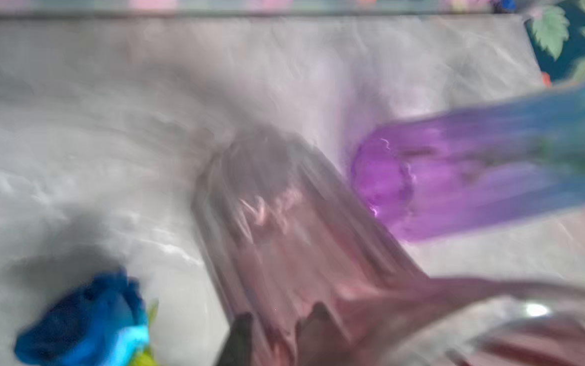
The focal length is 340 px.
<question>Which sits further from the lens, pixel (152, 132) or pixel (48, 159)?</question>
<answer>Pixel (152, 132).</answer>
<question>Say the depth of pixel (165, 160). [cm]</question>
<answer>Roughly 25.2 cm.</answer>
<question>Report the depth value at pixel (414, 44). [cm]</question>
<answer>Roughly 41.0 cm.</answer>
<question>Please determine how far apart pixel (152, 132) and pixel (414, 44) are. [cm]</question>
<answer>Roughly 33.2 cm.</answer>
